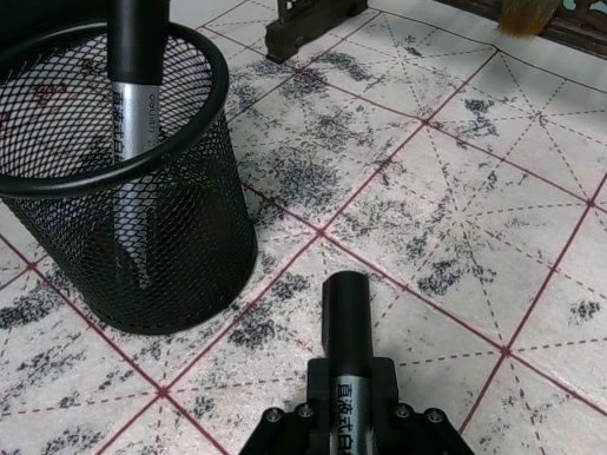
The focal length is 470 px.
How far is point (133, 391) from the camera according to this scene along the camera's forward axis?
0.626 ft

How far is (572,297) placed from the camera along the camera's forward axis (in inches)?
7.94

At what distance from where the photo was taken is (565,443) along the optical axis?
0.167 meters

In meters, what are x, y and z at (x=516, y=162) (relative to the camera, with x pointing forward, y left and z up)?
(0.254, -0.120, 0.037)

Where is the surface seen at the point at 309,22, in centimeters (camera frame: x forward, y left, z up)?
(32.5, -0.4, 14.4)

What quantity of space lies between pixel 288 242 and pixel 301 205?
0.024m

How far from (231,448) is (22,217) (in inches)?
4.28

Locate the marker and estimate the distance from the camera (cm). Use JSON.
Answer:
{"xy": [345, 311], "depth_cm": 17.0}

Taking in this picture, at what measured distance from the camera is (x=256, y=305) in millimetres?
212

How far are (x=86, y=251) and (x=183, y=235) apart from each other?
31 millimetres

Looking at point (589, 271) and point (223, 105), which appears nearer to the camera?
point (223, 105)

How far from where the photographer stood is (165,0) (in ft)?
0.539

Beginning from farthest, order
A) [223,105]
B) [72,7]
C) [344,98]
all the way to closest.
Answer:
[72,7] > [344,98] > [223,105]

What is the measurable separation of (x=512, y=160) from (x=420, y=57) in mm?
110

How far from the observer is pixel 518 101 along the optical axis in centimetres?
28.5

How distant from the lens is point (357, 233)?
23.2 cm

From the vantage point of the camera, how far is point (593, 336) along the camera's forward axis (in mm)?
190

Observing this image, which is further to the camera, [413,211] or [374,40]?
[374,40]
